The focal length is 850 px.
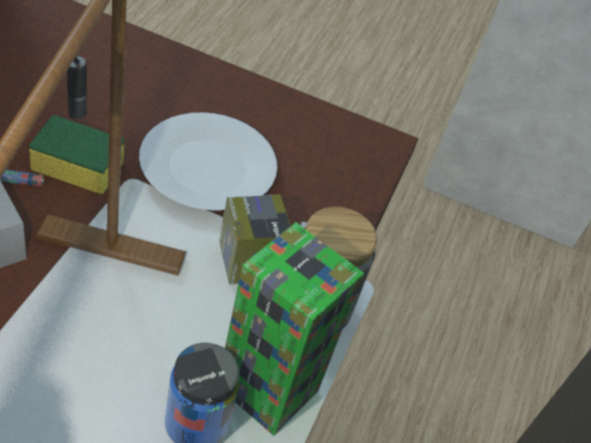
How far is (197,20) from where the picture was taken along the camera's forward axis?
2.762 m

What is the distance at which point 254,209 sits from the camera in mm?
900

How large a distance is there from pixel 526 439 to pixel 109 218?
0.894 meters

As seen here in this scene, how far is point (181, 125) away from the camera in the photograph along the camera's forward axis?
1.058 m

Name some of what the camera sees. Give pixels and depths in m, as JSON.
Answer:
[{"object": "battery", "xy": [22, 178], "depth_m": 0.956}, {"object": "sponge", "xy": [72, 153], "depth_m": 0.957}]

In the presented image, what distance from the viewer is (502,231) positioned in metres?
2.365

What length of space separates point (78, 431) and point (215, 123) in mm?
445

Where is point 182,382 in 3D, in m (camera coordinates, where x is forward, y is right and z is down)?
(0.719, -0.096, 0.137)

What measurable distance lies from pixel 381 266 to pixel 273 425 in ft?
4.669

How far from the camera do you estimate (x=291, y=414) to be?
81.7cm

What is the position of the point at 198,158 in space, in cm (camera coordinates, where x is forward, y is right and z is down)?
(103.8, -11.9, -7.8)

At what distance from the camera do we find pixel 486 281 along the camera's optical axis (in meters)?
2.231

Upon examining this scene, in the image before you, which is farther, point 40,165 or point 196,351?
point 40,165

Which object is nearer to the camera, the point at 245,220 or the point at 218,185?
the point at 245,220

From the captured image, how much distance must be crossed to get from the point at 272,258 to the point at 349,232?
5.80 inches

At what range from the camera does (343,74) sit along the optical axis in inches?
106.62

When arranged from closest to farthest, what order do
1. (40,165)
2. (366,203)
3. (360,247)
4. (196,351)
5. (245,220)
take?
1. (196,351)
2. (360,247)
3. (245,220)
4. (40,165)
5. (366,203)

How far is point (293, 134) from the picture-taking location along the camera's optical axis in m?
1.106
